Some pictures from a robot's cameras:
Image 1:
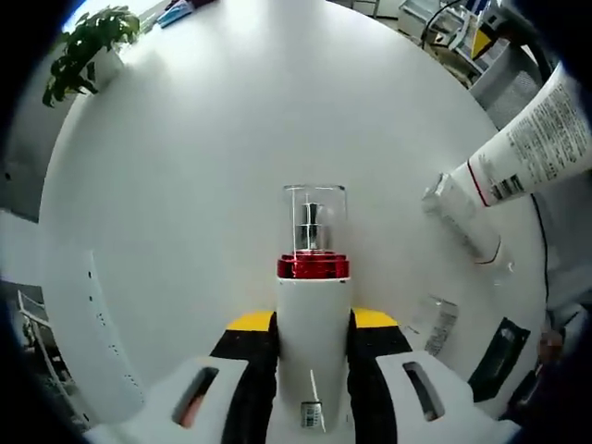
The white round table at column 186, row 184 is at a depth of 14.4 centimetres.
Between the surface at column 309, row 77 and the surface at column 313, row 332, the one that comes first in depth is the surface at column 313, row 332.
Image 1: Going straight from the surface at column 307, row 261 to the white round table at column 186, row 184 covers 12.4 centimetres.
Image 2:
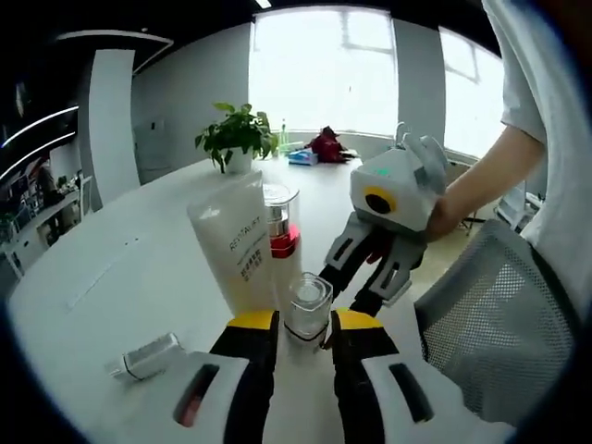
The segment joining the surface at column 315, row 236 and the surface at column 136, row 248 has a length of 42.2 centimetres.
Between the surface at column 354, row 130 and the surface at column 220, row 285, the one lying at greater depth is the surface at column 354, row 130.
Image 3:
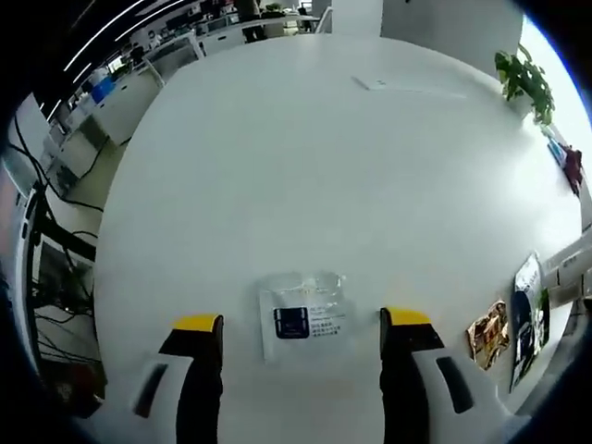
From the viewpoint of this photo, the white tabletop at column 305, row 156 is 18.3 centimetres away.
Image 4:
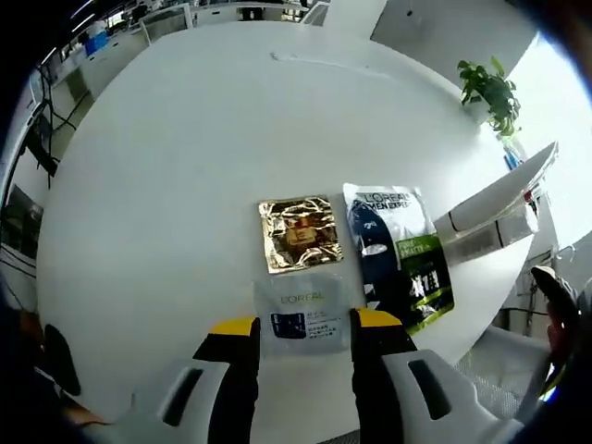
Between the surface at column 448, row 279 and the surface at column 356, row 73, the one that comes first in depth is the surface at column 448, row 279.
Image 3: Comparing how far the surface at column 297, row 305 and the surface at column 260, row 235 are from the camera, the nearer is the surface at column 297, row 305.
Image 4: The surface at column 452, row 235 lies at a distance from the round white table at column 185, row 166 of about 29.6 centimetres.
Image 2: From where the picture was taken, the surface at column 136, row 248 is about 33.8 centimetres away.
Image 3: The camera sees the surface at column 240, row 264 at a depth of 14.1 centimetres.
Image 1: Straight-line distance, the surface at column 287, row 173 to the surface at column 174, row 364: 19.9 centimetres.
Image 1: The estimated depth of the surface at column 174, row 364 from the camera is 11.4 centimetres.
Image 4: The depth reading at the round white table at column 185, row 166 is 16.8 centimetres.
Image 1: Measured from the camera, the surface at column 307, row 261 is 9.2 centimetres away.
